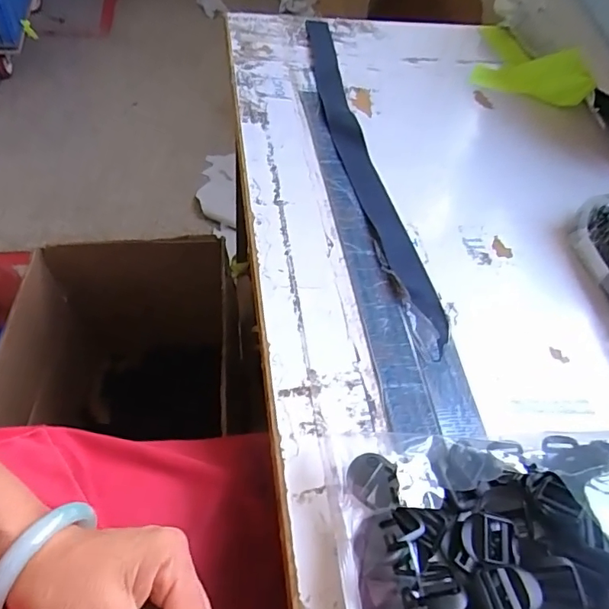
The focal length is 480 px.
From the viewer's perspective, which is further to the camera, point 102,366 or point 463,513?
point 102,366

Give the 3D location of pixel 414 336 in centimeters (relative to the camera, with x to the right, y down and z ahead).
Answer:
(10.0, 2.9, 43.1)

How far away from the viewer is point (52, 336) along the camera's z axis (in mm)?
1067

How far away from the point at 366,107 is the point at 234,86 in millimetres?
183

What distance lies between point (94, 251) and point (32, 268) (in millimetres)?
109

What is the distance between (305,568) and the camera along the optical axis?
310 millimetres

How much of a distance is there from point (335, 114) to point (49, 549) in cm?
56.8

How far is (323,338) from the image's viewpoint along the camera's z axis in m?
0.418

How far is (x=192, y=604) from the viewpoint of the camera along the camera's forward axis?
9.80 inches

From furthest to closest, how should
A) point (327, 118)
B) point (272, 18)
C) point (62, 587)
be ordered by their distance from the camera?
point (272, 18), point (327, 118), point (62, 587)

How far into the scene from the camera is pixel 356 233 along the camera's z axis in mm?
501

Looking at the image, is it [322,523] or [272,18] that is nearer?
[322,523]

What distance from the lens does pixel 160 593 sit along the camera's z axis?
250mm

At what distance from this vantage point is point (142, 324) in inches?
42.88

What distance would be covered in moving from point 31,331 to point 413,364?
93.6 centimetres

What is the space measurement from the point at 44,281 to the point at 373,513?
2.878 ft

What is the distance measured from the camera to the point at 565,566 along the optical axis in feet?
0.999

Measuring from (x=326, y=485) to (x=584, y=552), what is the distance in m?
0.173

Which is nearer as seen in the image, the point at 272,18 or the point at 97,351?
the point at 272,18

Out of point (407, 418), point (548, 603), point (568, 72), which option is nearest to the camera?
point (548, 603)

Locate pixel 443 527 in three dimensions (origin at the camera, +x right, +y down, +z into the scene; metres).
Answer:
(0.093, 0.149, 0.319)

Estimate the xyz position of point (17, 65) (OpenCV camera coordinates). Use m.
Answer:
(-1.093, -0.910, 1.814)

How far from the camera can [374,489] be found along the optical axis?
1.048 feet
